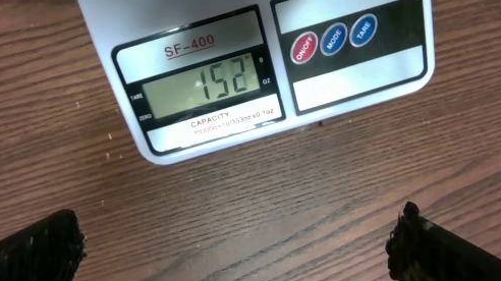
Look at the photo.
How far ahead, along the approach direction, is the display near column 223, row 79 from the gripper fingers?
Approximately 7.5 cm
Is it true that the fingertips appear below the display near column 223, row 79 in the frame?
Yes
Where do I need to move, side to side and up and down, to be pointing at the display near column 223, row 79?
Left: 0.9 cm and up: 1.8 cm
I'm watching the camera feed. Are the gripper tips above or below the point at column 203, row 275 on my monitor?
Above
